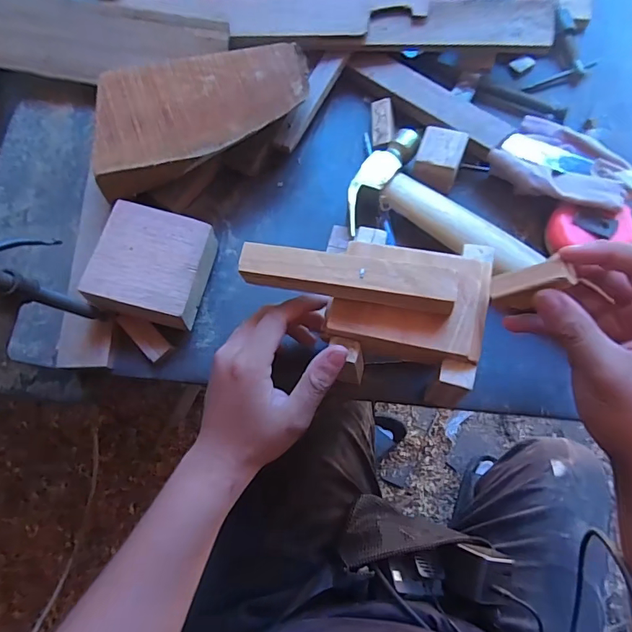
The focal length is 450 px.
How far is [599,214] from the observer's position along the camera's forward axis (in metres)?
0.374

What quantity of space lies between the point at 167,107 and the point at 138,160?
57mm

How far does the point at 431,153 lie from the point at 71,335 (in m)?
0.353

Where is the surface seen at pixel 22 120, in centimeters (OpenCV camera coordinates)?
(-30.8, -20.3, 49.3)

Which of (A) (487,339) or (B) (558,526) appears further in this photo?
(B) (558,526)

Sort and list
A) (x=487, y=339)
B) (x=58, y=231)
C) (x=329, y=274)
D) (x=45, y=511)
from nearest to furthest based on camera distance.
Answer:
1. (x=329, y=274)
2. (x=487, y=339)
3. (x=58, y=231)
4. (x=45, y=511)

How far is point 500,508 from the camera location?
54.8 cm

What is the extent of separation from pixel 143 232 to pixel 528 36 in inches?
15.31

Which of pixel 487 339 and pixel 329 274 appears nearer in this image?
pixel 329 274

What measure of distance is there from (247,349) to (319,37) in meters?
0.323

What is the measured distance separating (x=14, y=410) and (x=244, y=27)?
3.174ft

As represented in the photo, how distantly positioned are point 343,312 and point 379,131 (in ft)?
0.697

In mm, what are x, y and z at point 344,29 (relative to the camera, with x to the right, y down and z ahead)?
(27, -268, 448)

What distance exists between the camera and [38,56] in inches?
19.05

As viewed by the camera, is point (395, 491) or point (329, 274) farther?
point (395, 491)

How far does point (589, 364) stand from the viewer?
0.859ft

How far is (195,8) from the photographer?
45.7 cm

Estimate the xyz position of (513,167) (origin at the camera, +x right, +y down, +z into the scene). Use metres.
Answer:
(0.169, -0.125, 0.394)

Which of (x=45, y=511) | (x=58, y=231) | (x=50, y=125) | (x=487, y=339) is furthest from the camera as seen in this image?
(x=45, y=511)

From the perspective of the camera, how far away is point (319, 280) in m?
0.304

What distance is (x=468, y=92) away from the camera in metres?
0.452

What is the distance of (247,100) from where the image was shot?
1.331ft

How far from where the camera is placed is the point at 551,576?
1.578 feet
